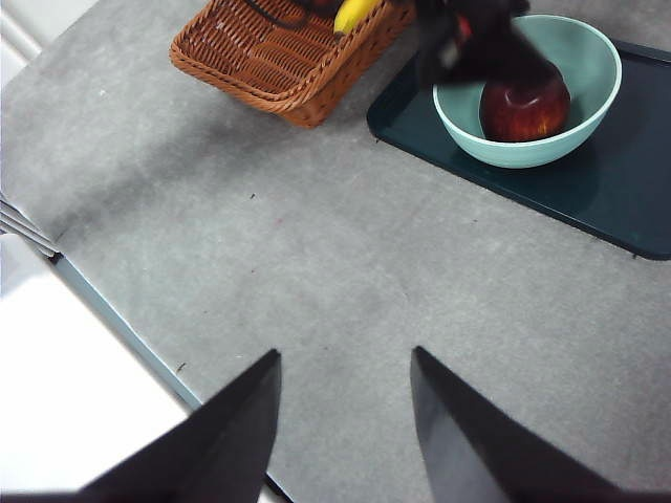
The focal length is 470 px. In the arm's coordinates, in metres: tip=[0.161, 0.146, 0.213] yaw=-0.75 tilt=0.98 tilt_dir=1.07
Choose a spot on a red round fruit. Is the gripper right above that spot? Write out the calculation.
Red round fruit: pixel (523, 105)
Spot straight below the gripper: (453, 468)
Error right in the image ≈ 0.080 m
Error up in the image ≈ 0.208 m
Image right, in the arm's axes = (cos(yaw), sin(yaw)) = (cos(-0.75), sin(-0.75)) = (0.732, -0.682)
Image up, in the arm's axes = (-sin(yaw), cos(yaw)) = (0.682, 0.732)
Move = error right · image right + error up · image up = 0.080 · (0.732, -0.682) + 0.208 · (0.682, 0.732) = (0.200, 0.098) m
New position = tip + move = (0.161, 0.146) + (0.200, 0.098) = (0.361, 0.244) m
Length of the move = √(0.200² + 0.098²) = 0.223 m
Lined up (within 0.02 m)? 0.223 ≥ 0.02, so no
